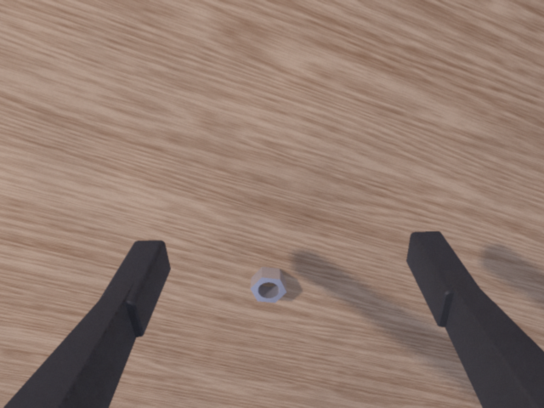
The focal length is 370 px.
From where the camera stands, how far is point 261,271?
18.8 cm

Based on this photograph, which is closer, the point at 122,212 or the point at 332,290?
the point at 122,212

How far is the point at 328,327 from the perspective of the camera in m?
0.21

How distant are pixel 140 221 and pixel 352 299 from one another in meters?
0.12

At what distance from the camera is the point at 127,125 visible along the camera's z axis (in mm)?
154

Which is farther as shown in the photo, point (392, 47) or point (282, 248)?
point (282, 248)

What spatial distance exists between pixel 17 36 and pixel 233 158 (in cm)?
8.8

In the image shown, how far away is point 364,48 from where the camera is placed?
0.14 meters

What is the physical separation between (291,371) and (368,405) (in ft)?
0.21

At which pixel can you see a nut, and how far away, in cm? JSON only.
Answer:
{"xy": [268, 291], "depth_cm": 19.5}

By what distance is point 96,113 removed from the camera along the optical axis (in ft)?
0.50

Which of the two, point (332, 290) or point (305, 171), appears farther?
point (332, 290)

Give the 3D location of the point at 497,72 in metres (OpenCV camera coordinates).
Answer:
(0.089, -0.051, 0.142)

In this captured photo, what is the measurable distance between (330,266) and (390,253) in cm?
3.1

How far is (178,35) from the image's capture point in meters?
0.14

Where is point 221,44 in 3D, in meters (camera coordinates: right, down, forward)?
(-0.019, -0.059, 0.139)

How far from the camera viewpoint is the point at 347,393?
0.24m

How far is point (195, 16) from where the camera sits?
0.13m
